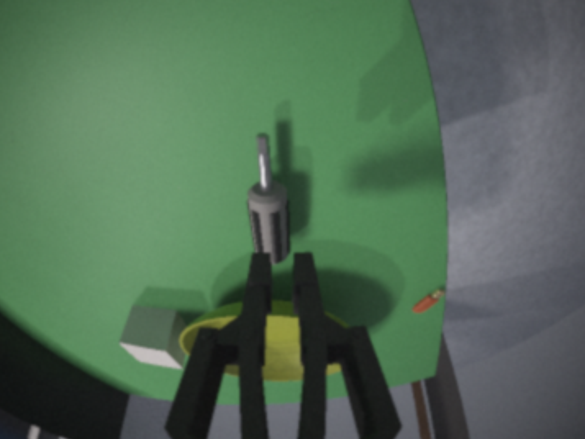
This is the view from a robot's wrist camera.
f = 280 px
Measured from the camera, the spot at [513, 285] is 74.2 inches away.
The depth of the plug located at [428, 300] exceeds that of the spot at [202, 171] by 3.9 inches.
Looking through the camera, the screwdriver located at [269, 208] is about 6.3 inches away.
